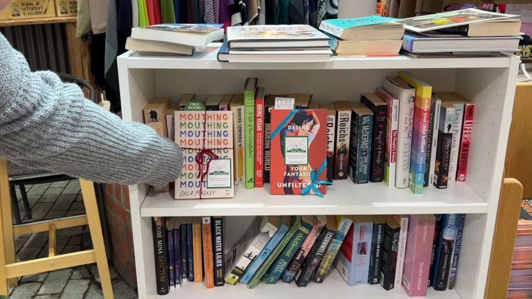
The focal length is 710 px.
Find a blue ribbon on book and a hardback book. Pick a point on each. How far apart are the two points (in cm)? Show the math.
Blue ribbon on book: pixel (314, 182), depth ≈ 154.4 cm
Hardback book: pixel (418, 130), depth ≈ 151.4 cm
Gap across the image ≈ 24.6 cm
Depth gap = 154.4 - 151.4 = 3.0 cm
Distance = √(gap across the image² + depth gap²) = √(24.6² + 3.0²) = 24.8 cm
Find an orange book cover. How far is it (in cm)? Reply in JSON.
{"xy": [208, 253], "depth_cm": 163.7}
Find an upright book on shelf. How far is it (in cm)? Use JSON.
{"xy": [403, 125], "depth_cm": 153.2}
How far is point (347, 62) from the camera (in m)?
1.410
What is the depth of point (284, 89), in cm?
167.8
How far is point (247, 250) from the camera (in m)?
1.654
